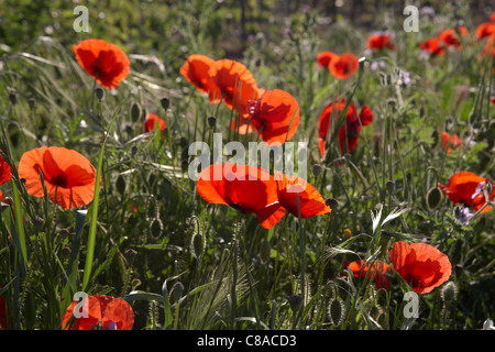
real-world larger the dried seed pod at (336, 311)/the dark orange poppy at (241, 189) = dark orange poppy
